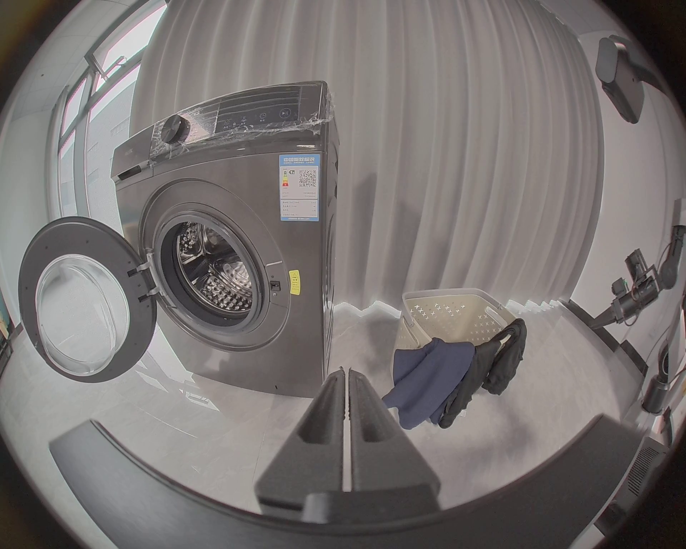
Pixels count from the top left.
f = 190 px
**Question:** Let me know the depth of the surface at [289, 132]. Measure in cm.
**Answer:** 23.8cm.

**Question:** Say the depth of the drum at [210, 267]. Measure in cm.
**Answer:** 68.0cm.

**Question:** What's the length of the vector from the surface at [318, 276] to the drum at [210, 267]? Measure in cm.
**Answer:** 60.3cm.

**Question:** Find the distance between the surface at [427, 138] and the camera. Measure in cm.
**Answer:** 65.9cm.

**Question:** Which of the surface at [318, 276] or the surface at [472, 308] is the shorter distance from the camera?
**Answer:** The surface at [318, 276].

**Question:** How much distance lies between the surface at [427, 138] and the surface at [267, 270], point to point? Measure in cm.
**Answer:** 84.2cm.

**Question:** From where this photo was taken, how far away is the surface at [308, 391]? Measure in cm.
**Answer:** 54.7cm.

